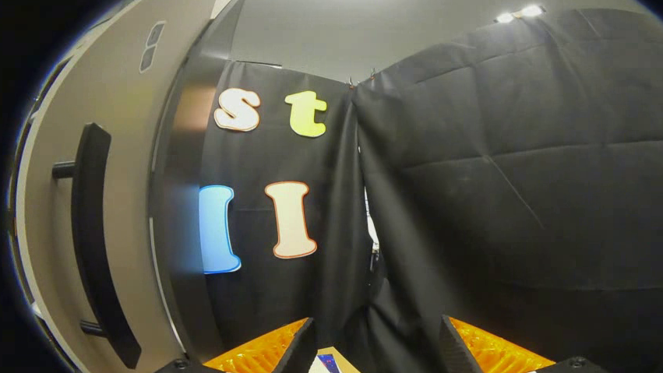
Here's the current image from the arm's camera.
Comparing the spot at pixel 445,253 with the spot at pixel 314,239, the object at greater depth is the spot at pixel 314,239.
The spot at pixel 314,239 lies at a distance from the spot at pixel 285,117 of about 57 cm.
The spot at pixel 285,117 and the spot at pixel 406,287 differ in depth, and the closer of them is the spot at pixel 406,287.
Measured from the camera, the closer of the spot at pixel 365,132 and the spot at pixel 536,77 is the spot at pixel 536,77.
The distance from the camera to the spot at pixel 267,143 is 93 cm.
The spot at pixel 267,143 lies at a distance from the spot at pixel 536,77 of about 92 cm.
